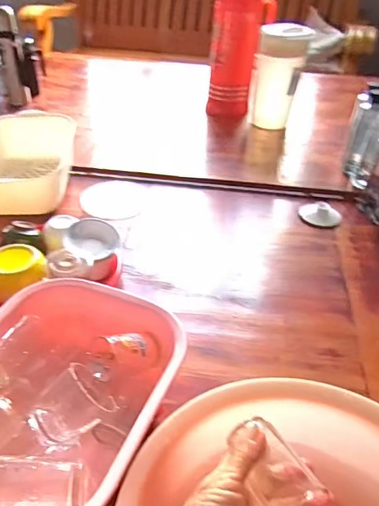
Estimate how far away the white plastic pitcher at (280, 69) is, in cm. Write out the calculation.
Edge pixels: (290, 23), (263, 129)
True span ~ 30.0 cm
Span in the image = sqrt((290 - 263)**2 + (129 - 23)**2) = 109 px
Focal length ~ 430 px
Distance from the camera = focal length * true span / span in the image = 430 * 30.0 / 109 = 118.3 cm
